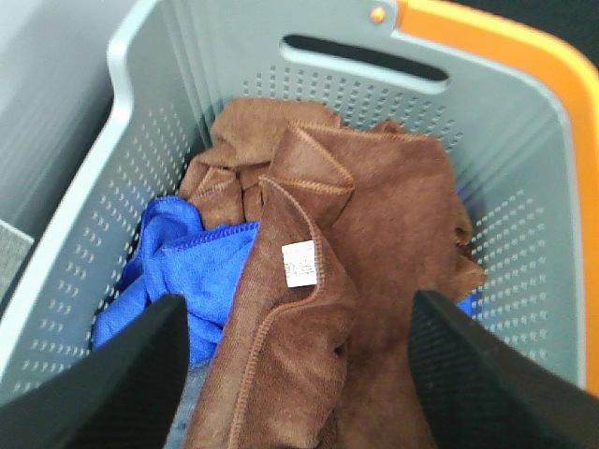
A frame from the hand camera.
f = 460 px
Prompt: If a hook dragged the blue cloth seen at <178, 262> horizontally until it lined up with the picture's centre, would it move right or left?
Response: right

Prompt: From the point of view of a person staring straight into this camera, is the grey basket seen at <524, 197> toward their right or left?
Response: left

